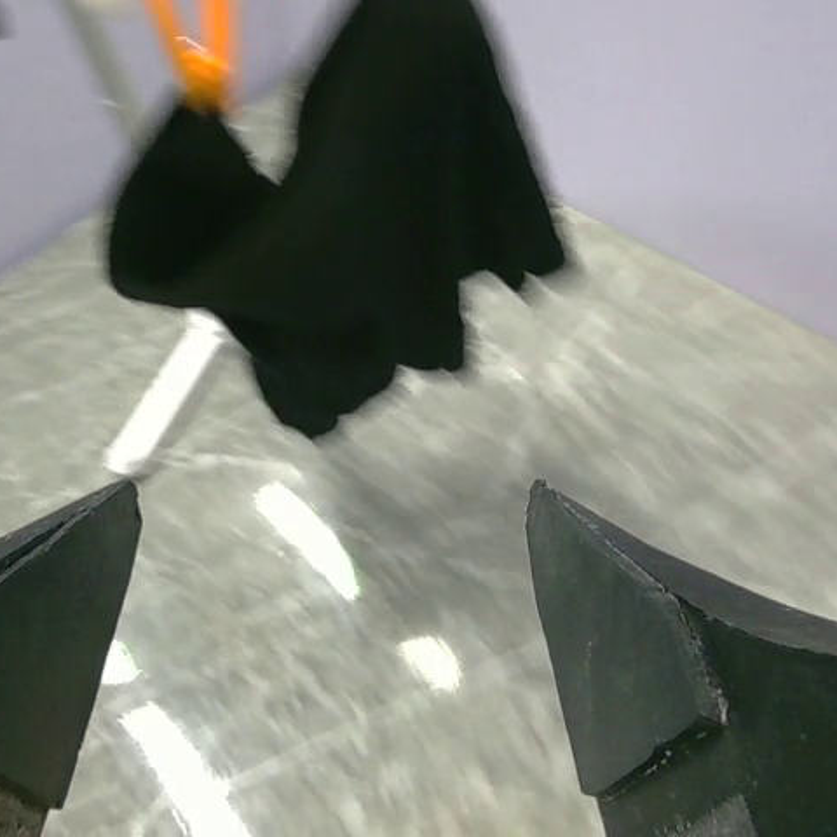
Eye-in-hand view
<question>If I'm looking through this camera, how far away is the fabric @ (x=333, y=269)?
A) 30 cm
B) 59 cm
C) 119 cm</question>
<answer>A) 30 cm</answer>
<question>you're the gripper. is the orange clip less than 9 cm from your fingertips?
A) Yes
B) No</question>
<answer>B) No</answer>
